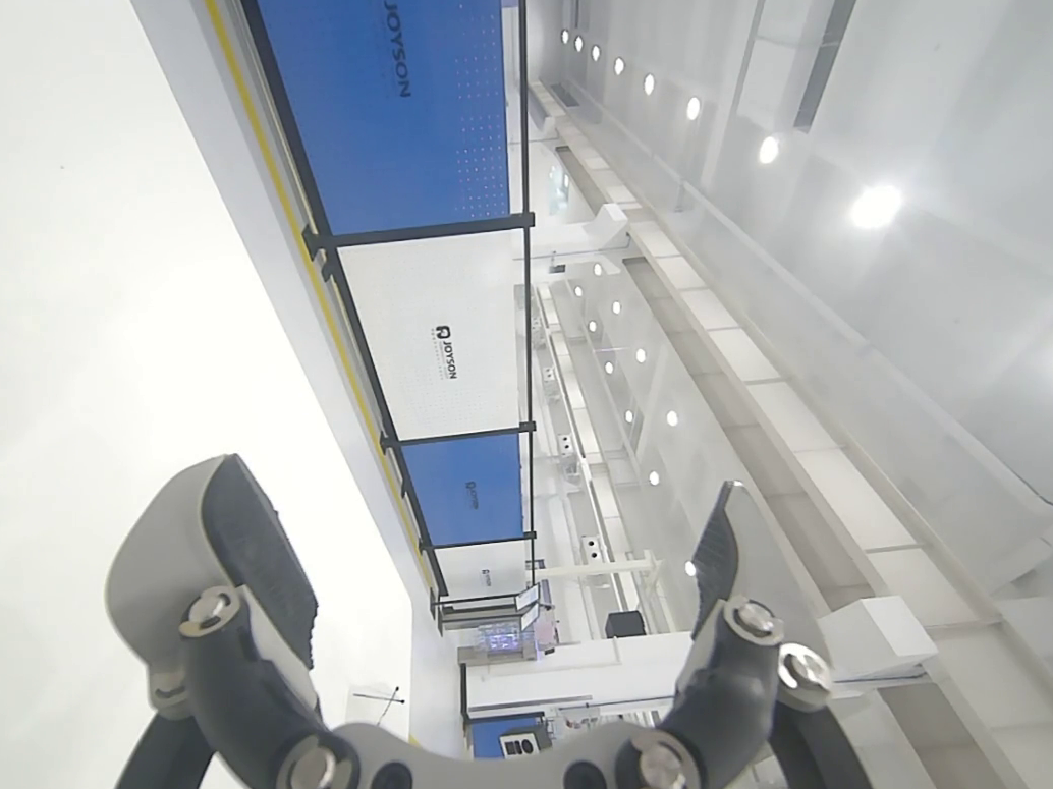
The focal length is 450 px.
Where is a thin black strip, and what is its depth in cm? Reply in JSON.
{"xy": [511, 222], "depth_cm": 218.0}
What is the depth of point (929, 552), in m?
3.817
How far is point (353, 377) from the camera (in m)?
2.576
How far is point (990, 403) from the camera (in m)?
3.268
